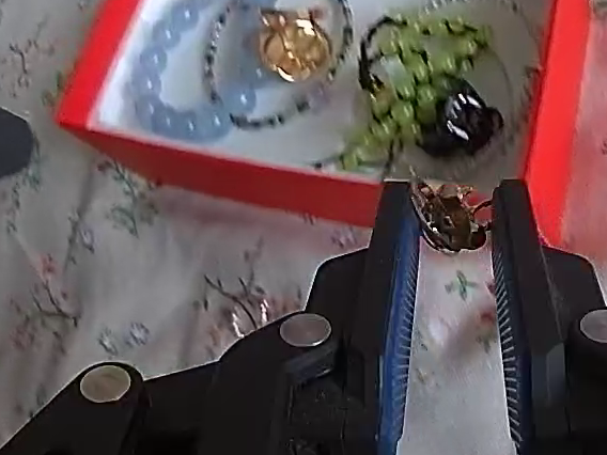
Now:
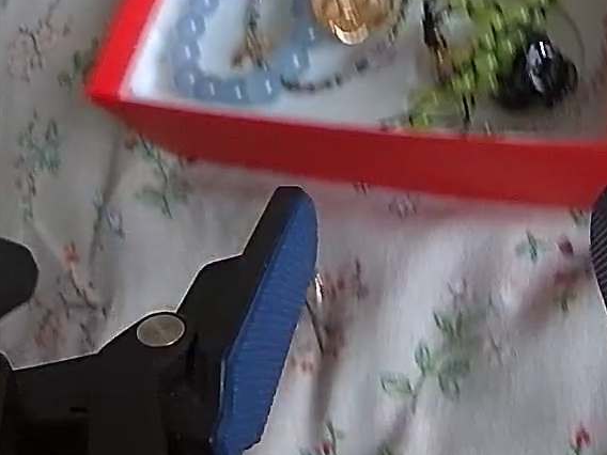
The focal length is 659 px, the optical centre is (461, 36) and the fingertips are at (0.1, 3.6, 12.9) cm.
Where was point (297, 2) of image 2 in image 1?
[247, 41]
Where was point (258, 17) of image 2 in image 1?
[214, 53]
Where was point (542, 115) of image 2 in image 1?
[463, 162]
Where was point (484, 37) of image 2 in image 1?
[406, 87]
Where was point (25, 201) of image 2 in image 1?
[8, 213]
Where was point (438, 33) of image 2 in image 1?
[374, 75]
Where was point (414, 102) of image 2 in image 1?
[347, 142]
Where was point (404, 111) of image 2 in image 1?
[338, 152]
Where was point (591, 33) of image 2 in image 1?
[516, 80]
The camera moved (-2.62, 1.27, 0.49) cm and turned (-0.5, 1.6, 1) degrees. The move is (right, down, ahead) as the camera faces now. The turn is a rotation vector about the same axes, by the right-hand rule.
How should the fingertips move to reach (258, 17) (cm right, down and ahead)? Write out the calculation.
Match in image 1: (214, 53)
Lens distortion: too large to triangulate
Estimated depth: about 22.6 cm
Right of the camera: about -7.2 cm
Down from the camera: about -0.7 cm
From the fingertips = (right, down, depth) - fingertips = (-7.2, -0.7, 22.6) - (0.1, 3.6, 12.9) = (-7.3, -4.3, 9.7) cm
Between the fingers? no
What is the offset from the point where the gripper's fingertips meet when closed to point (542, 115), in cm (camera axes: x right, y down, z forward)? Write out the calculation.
Match in image 1: (463, 162)
Lens distortion: small
With the camera's turn undone = (463, 162) rotated by (0.5, -1.6, -1) degrees = (447, 156)
Shift in x = 447 - 542 = -95 px
Pixels from centre = 447 - 461 = -14 px
Depth = (focal length * move right - pixels from centre * move ahead) / shift = (659 * (-2.62) - (-14) * 0.49) / (-95) = (-1726.58 - (-6.86)) / (-95) = -1719.72 / (-95) = 18.1 cm
Right of the camera = (x - centre x) * depth / focal length = (542 - 461) * 18.1 / 659 = 2.2 cm
Down from the camera = (y - centre y) * depth / focal length = (115 - 36) * 18.1 / 659 = 2.2 cm
From the fingertips = (right, down, depth) - fingertips = (2.2, 2.2, 18.1) - (0.1, 3.6, 12.9) = (2.1, -1.4, 5.2) cm
Between the fingers? no
